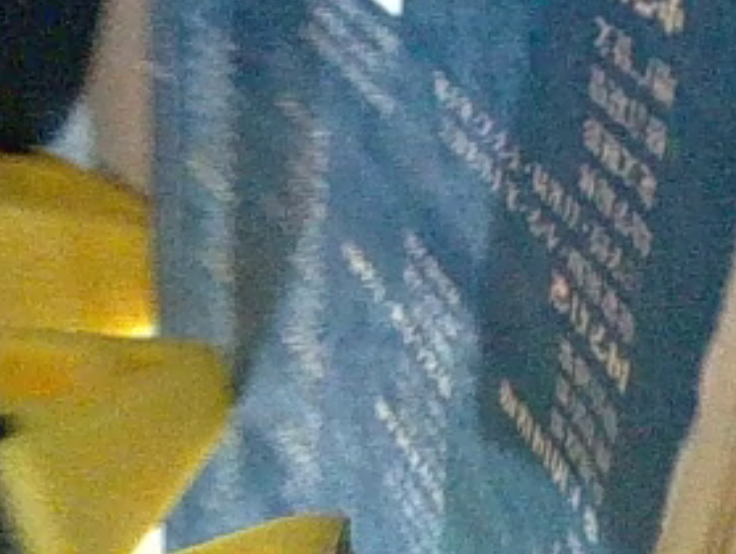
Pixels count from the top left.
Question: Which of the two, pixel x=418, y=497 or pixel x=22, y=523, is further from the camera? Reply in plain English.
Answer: Seen from the camera, of pixel x=418, y=497 and pixel x=22, y=523 the further one is pixel x=22, y=523.

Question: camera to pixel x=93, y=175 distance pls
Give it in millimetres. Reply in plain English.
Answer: The depth of pixel x=93, y=175 is 201 millimeters.

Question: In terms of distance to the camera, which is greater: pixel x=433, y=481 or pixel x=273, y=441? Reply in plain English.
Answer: In terms of distance to the camera, between pixel x=433, y=481 and pixel x=273, y=441 the larger belongs to pixel x=273, y=441.

